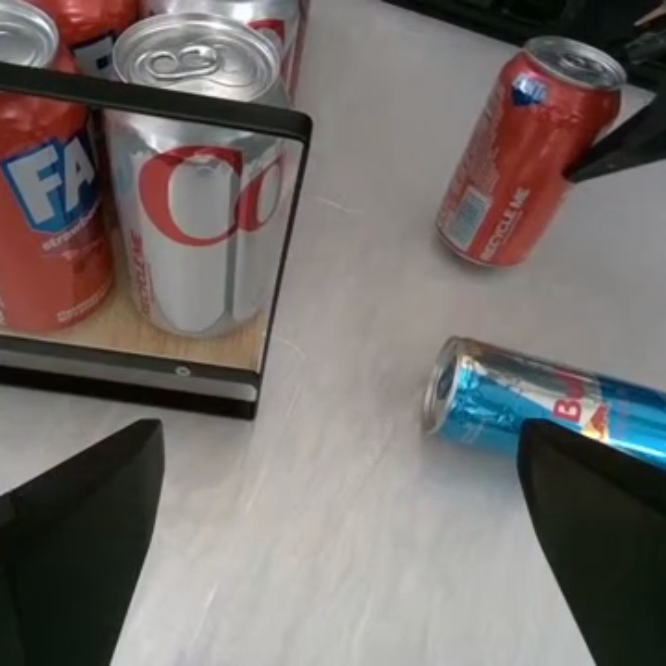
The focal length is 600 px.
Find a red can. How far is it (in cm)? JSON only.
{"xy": [554, 108], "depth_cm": 28.2}
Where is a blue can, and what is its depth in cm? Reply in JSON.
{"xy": [494, 387], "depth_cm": 27.7}
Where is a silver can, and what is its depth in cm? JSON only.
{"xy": [195, 172], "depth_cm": 19.1}
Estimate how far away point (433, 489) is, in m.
0.300
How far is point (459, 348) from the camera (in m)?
0.290
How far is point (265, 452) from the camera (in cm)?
29.9
